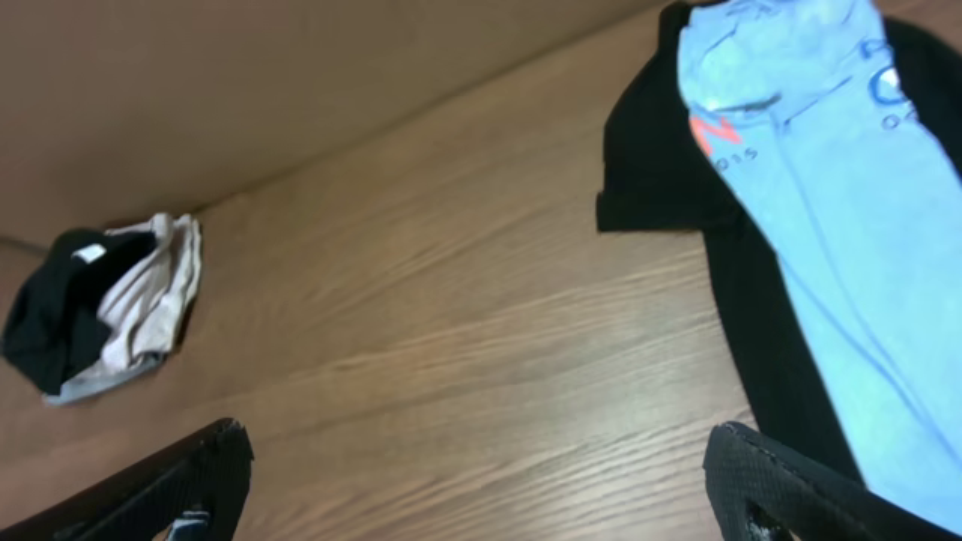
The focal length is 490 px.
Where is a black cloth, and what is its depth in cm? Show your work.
Location: (54, 331)
Endpoints: (31, 378), (104, 235)
Size in the image = sqrt((104 - 31)^2 + (378 - 235)^2) = 161 px
True size: about 24.2 cm
Distance = focal length * true size / size in the image = 490 * 24.2 / 161 = 73.7 cm
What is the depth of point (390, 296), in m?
0.645
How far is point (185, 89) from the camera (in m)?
0.652
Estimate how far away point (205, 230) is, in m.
0.869
